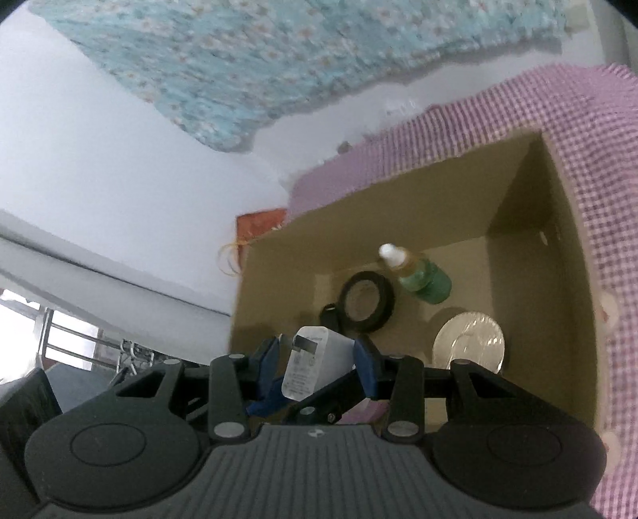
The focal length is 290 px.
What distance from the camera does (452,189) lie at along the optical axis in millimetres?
203

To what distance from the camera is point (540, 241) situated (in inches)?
8.05

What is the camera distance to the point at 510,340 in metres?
0.20

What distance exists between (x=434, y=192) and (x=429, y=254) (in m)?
0.09

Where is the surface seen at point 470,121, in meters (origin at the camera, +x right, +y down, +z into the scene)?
(0.185, -0.177, 0.289)

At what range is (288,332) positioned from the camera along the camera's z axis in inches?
13.65

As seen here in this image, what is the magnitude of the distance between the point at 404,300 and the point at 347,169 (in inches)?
9.29

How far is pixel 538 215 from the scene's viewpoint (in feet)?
0.64

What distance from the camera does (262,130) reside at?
3.161 feet

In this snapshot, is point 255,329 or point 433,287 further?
point 255,329

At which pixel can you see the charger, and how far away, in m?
(311, 365), 0.134 m

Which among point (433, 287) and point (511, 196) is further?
point (433, 287)

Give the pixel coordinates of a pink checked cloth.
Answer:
(598, 159)

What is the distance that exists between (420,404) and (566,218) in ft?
0.49

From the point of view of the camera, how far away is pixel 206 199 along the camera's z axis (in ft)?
3.02

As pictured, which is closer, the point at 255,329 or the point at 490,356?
the point at 490,356

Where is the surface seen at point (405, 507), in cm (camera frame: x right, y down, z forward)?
(1.4, 3.7, 3.4)

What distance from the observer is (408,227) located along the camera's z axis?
25.9 centimetres

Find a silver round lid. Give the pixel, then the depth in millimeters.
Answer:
(470, 345), 192 millimeters

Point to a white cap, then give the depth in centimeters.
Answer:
[392,255], 20.8 centimeters

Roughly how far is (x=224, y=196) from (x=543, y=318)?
3.193 ft
